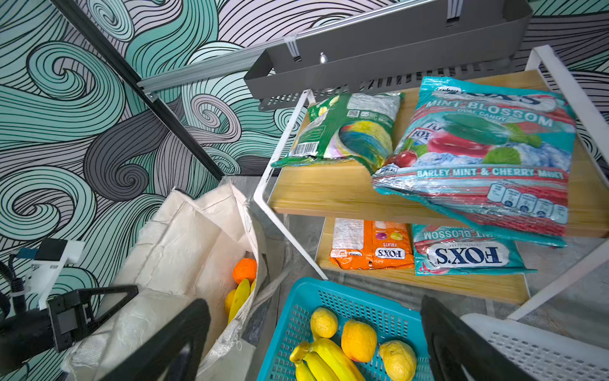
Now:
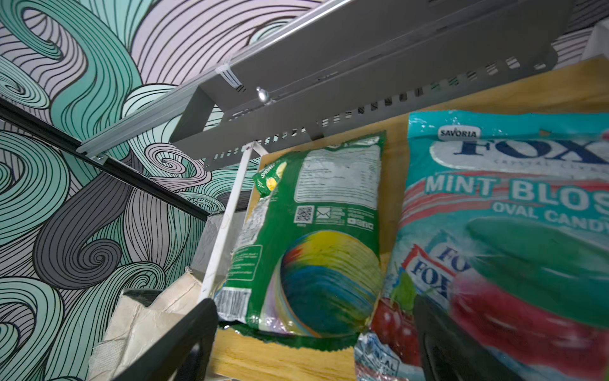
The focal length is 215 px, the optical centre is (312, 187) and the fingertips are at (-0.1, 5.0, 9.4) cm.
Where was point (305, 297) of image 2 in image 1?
[353, 142]
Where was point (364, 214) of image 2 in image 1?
[388, 119]
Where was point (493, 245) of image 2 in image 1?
[453, 121]
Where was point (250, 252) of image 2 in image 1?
[317, 129]
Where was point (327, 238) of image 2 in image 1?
[366, 123]
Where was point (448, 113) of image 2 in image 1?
[445, 78]
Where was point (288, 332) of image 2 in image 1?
[342, 155]
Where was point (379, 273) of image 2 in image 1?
[392, 147]
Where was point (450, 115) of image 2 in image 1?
[446, 79]
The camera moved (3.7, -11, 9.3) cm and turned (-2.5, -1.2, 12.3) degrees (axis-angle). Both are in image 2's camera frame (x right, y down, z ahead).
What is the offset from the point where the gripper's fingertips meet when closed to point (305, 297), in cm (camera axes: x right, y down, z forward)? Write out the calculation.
Same point in image 1: (353, 142)
Lens distortion: small
With the camera's turn undone = (353, 142) rotated by (2.5, 1.2, -12.3) degrees = (346, 124)
Shift in y = 124 − 297 = -173 px
Pixels from centre = 124 − 187 = -63 px
Depth = (focal length × move down − pixels from centre × move ahead) ÷ shift = (215 × (-11) − (-63) × 9.3) ÷ (-173) = (-2365 − (-585.9)) ÷ (-173) = -1779.1 ÷ (-173) = 10.3 cm
Right of the camera ≈ -0.3 cm
Down from the camera ≈ 4.9 cm
Offset = (right, down, depth) − fingertips = (-0.3, 4.9, 10.3) − (-0.1, 5.0, 9.4) = (-0.2, -0.1, 0.9) cm
Would closing now pinch that exact spot? maybe
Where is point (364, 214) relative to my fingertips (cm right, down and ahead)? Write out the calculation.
Same point in image 1: (388, 119)
Lens distortion: small
With the camera's turn undone = (388, 119) rotated by (2.5, 1.2, -12.3) degrees = (377, 93)
Shift in y = 93 − 214 = -121 px
Pixels from centre = 93 − 187 = -94 px
Depth = (focal length × move down − pixels from centre × move ahead) ÷ shift = (215 × (-11) − (-94) × 9.3) ÷ (-121) = (-2365 − (-874.2)) ÷ (-121) = -1490.8 ÷ (-121) = 12.3 cm
Right of the camera = (x − centre x) × depth ÷ focal length = (364 − 312) × 12.3 ÷ 215 = 3.0 cm
Down from the camera = (y − centre y) × depth ÷ focal length = (214 − 187) × 12.3 ÷ 215 = 1.5 cm
Offset = (right, down, depth) − fingertips = (3.0, 1.5, 12.3) − (-0.1, 5.0, 9.4) = (3.1, -3.5, 2.9) cm
Would closing now pinch that exact spot? no
